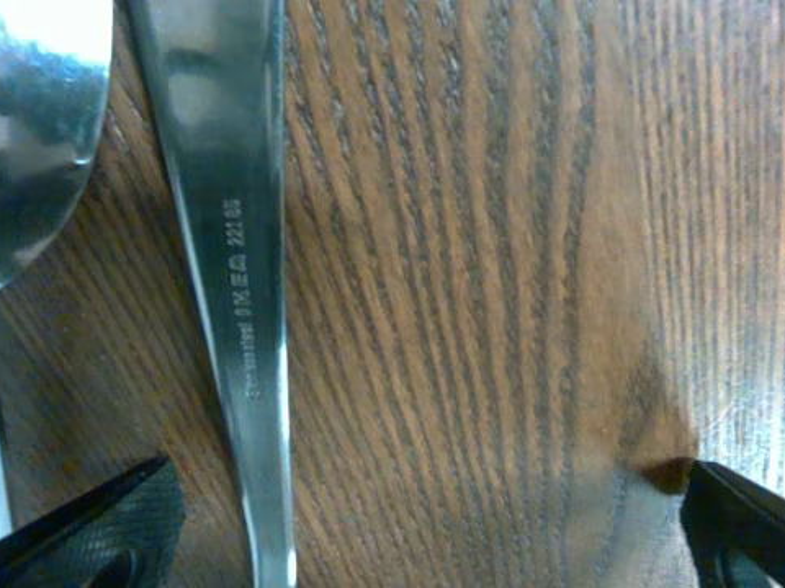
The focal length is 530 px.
(1) what side of the utensil @ x=210, y=41 is the gripper on, horizontally speaking, in this image?
Solution: right
(2) In the camera image, which side of the gripper is the spoon @ x=7, y=56 on: left or right?
Solution: left
(3) Quick question: up or down in the image to get the gripper closer to the utensil @ x=210, y=41?
Solution: up
